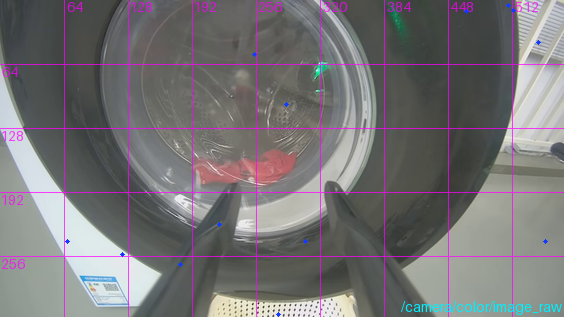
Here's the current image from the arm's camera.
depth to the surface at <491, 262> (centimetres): 69.1
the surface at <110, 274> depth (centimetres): 38.4
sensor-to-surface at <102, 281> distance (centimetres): 39.1
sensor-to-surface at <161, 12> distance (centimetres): 23.0
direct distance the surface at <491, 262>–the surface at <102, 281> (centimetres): 110.9
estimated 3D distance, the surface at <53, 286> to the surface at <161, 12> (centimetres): 65.6
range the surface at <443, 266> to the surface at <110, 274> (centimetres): 89.3
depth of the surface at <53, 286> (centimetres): 46.0
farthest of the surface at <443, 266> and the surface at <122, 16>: surface at <443, 266>
